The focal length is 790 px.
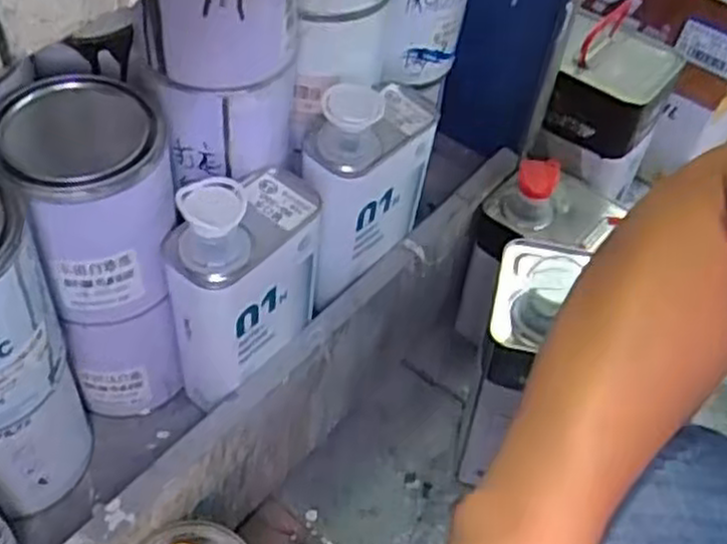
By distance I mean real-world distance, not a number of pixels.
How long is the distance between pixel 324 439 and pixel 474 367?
18.6 centimetres

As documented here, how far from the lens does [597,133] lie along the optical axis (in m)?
0.77

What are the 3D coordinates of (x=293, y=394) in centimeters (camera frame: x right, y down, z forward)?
(-5.7, 9.9, 63.4)

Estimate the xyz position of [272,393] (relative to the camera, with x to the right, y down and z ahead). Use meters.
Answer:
(-0.070, 0.093, 0.602)

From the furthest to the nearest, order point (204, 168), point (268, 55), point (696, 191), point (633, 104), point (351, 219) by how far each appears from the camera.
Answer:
point (633, 104), point (351, 219), point (204, 168), point (268, 55), point (696, 191)

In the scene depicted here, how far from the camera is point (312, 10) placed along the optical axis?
0.53m

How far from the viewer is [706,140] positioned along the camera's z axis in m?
1.07

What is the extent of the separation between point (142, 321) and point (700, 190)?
0.37 metres

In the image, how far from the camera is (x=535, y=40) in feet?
2.49

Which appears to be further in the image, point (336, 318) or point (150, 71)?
point (336, 318)

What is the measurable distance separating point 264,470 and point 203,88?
1.213 feet

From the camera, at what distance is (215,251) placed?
1.665ft

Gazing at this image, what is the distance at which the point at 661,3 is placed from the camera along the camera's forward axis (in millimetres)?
971

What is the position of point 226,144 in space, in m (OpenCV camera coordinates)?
(-0.093, -0.086, 0.533)

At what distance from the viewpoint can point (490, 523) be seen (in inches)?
12.55

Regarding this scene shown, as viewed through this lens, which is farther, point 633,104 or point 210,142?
point 633,104

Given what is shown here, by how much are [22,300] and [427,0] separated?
0.40 meters

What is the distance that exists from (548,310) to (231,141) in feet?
0.83

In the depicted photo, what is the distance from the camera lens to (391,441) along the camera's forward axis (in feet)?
2.69

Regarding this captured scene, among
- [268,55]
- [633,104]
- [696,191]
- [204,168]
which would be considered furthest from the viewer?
[633,104]

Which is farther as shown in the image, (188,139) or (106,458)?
(106,458)

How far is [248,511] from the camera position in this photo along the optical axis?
2.384ft

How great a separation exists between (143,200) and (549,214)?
420mm
